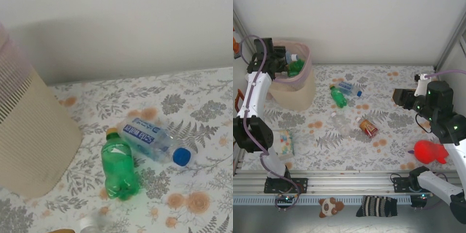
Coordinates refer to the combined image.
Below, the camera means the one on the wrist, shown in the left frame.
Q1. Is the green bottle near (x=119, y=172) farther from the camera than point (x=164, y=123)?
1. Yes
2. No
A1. 2.

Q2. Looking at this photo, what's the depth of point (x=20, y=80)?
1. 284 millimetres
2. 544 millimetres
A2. 2.

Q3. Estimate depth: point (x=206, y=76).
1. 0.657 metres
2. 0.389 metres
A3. 1.

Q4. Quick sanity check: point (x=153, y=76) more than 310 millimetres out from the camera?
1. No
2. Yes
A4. 2.

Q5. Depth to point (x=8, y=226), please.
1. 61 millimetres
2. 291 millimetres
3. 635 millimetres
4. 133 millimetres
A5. 3.

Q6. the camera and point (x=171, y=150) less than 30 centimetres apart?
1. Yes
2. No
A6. 2.

